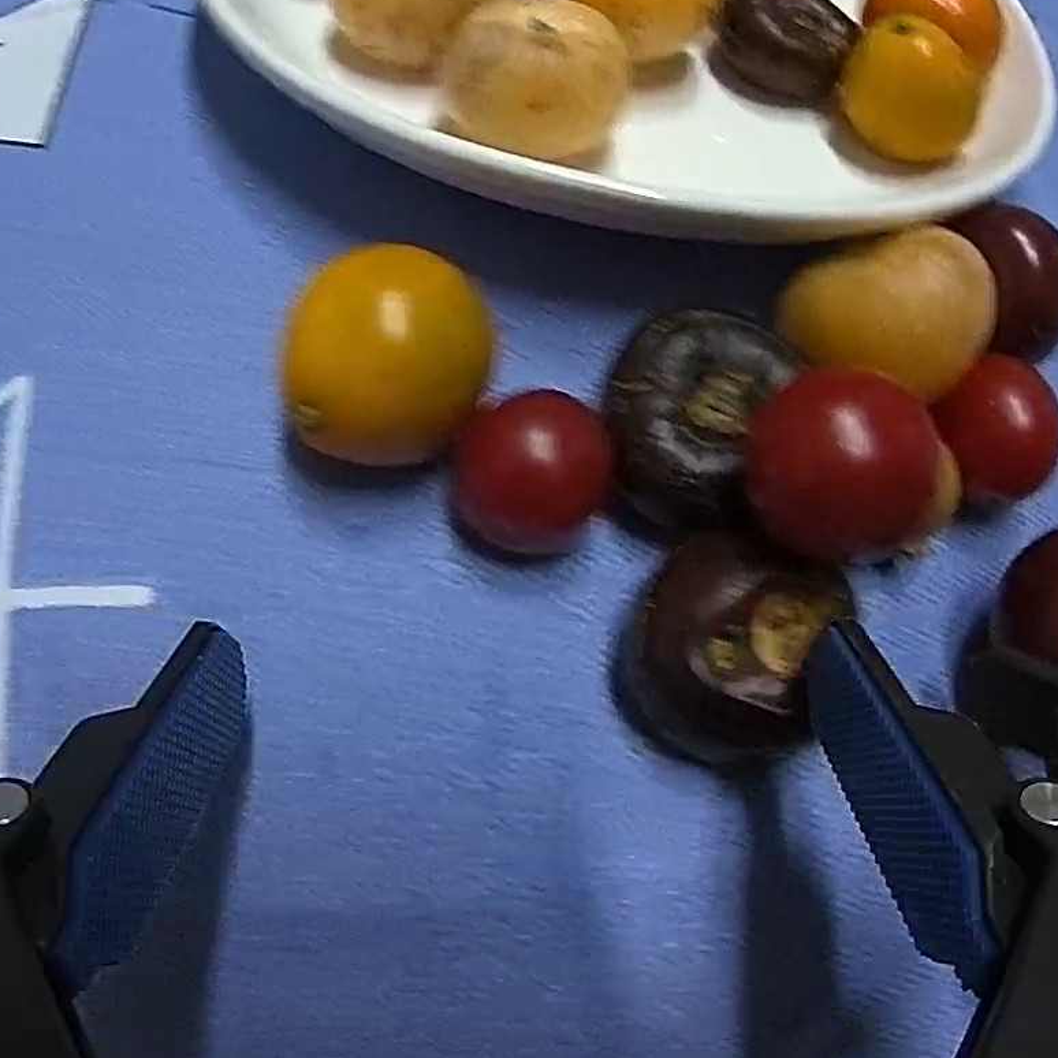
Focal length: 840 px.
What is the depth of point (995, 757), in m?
0.079
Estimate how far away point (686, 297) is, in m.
0.183
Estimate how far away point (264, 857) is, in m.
0.116
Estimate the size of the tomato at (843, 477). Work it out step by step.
True span ≈ 2.9 cm
Endpoints: (843, 368), (843, 561)
Apparent span = 561 − 368 = 193 px
